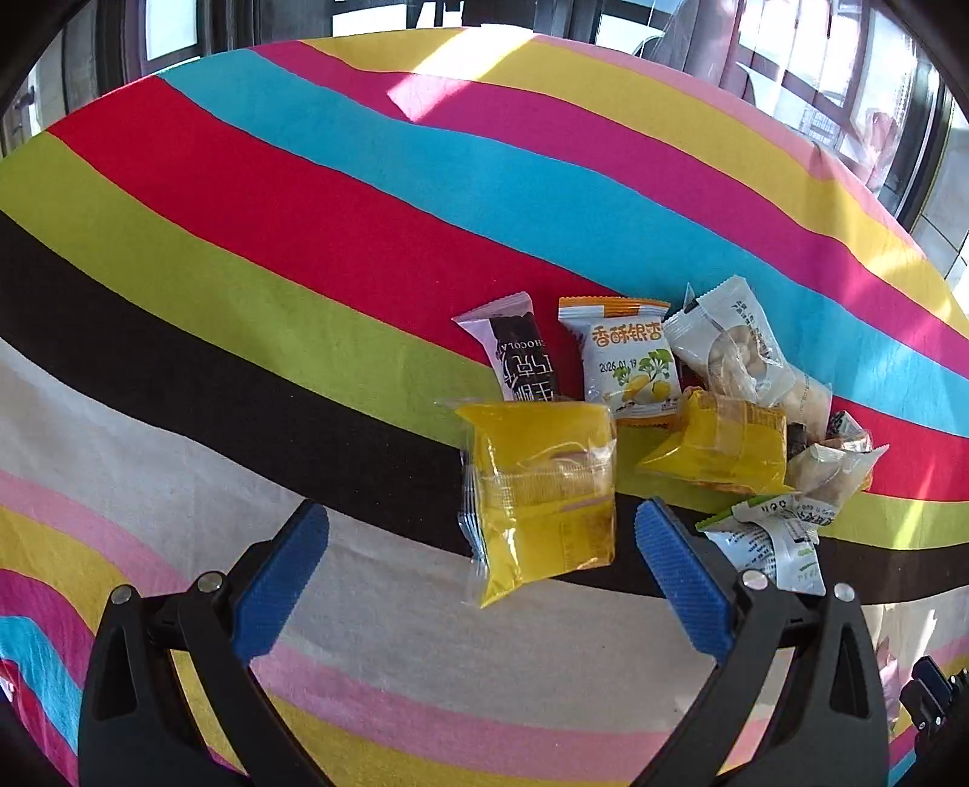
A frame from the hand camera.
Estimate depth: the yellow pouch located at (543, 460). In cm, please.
It's roughly 11.7 centimetres from the lens.
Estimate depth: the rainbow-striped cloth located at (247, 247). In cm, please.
It's roughly 13.8 centimetres from the lens.
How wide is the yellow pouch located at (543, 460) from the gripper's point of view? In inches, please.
1.9 inches
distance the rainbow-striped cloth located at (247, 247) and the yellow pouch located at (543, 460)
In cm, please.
Close to 15.8 centimetres.
